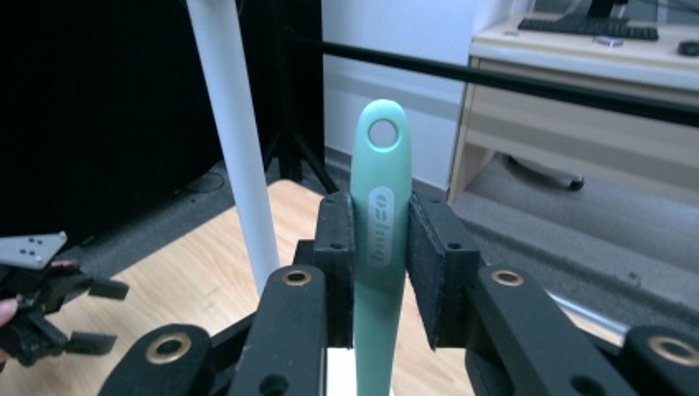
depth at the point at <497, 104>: 138 cm.
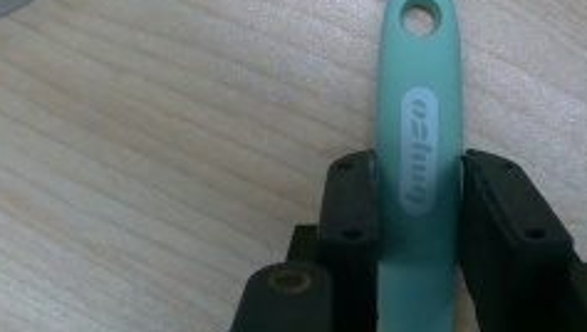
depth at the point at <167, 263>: 12 cm.
